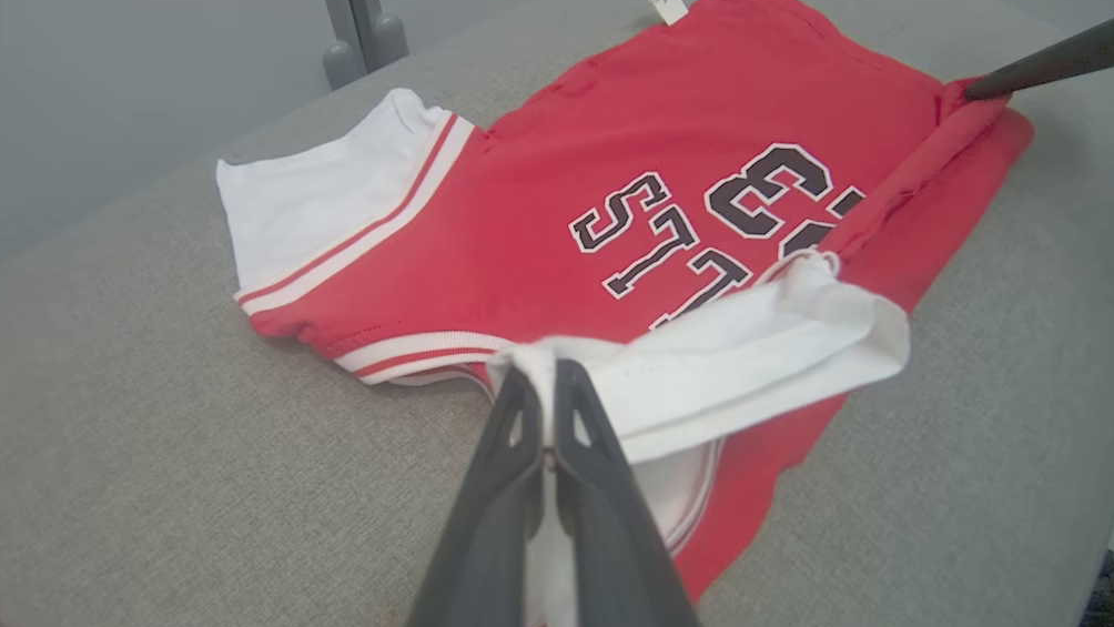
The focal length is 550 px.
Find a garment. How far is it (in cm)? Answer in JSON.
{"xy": [732, 143], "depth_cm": 30.8}
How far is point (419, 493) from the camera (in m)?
0.206
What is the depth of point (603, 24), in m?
0.399
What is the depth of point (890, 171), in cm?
30.3
